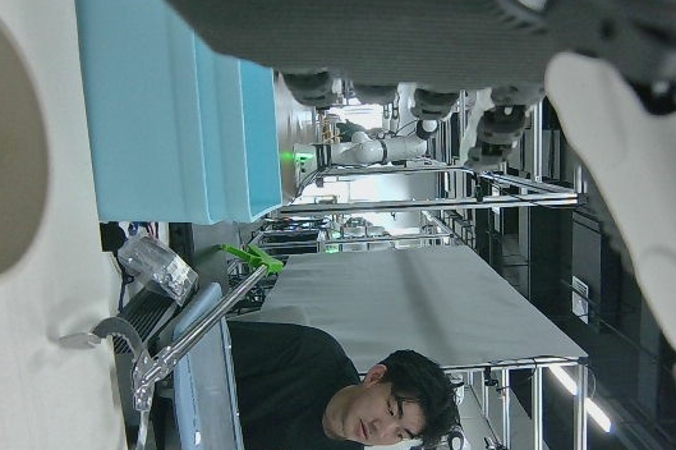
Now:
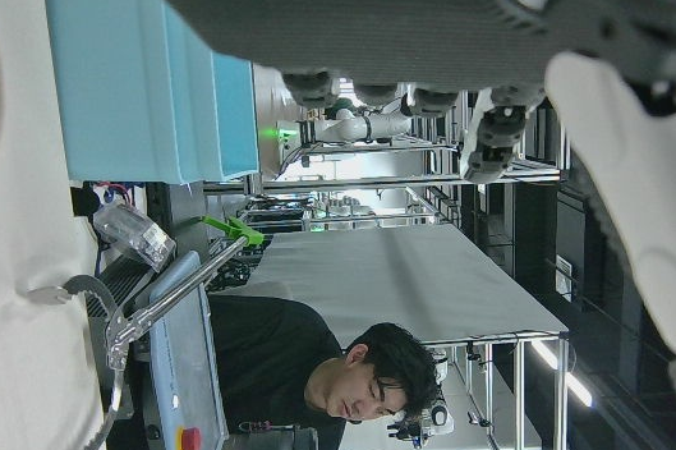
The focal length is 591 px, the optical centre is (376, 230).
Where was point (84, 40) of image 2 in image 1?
[117, 84]
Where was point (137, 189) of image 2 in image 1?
[161, 222]
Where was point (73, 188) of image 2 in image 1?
[101, 225]
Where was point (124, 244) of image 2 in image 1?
[147, 277]
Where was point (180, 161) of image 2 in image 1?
[209, 203]
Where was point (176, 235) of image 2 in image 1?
[198, 265]
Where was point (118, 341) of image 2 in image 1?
[144, 382]
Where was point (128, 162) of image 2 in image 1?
[157, 204]
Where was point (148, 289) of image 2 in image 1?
[172, 324]
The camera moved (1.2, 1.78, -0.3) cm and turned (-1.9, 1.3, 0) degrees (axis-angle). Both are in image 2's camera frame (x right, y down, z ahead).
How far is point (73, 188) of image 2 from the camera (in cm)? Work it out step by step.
Same point in image 1: (101, 225)
Lens distortion: small
Corrected for the turn = (101, 225) rotated by (1.9, -1.3, 0) degrees = (84, 205)
Parallax in y = 205 − 188 = 17 px
Pixels from centre = 205 − 230 = -25 px
Depth = (focal length × move down − pixels from centre × move ahead) ÷ parallax = (591 × 1.78 − (-25) × (-0.3)) ÷ 17 = (1051.98 − 7.5) ÷ 17 = 1044.48 ÷ 17 = 61.4 cm
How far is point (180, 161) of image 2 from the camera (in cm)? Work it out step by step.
Same point in image 1: (209, 203)
Lens distortion: small
Corrected for the turn = (209, 203) rotated by (1.9, -1.3, 0) degrees = (194, 183)
Parallax in y = 183 − 161 = 22 px
Pixels from centre = 183 − 230 = -47 px
Depth = (focal length × move down − pixels from centre × move ahead) ÷ parallax = (591 × 1.78 − (-47) × (-0.3)) ÷ 22 = (1051.98 − 14.1) ÷ 22 = 1037.88 ÷ 22 = 47.2 cm
